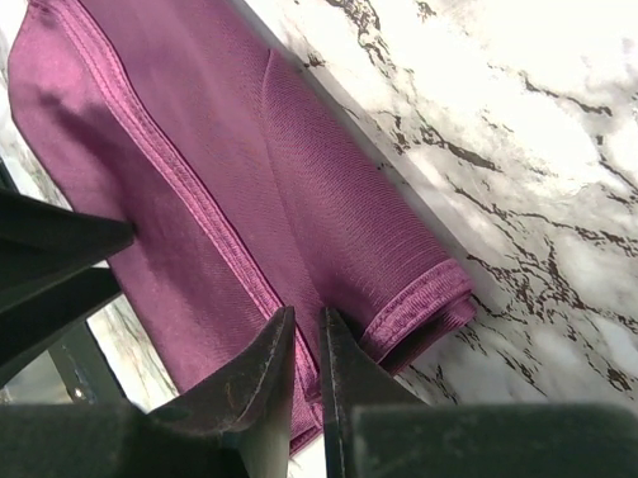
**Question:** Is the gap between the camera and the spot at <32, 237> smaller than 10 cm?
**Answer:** No

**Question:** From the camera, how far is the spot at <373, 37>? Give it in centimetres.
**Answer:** Approximately 11.9 cm

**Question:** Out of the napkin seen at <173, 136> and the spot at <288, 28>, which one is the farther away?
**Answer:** The napkin seen at <173, 136>

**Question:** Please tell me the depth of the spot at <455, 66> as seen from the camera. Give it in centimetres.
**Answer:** Approximately 10.5 cm

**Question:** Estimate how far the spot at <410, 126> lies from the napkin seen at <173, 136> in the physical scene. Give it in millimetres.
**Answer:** Approximately 105 mm

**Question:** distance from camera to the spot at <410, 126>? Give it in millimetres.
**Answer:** Approximately 117 mm

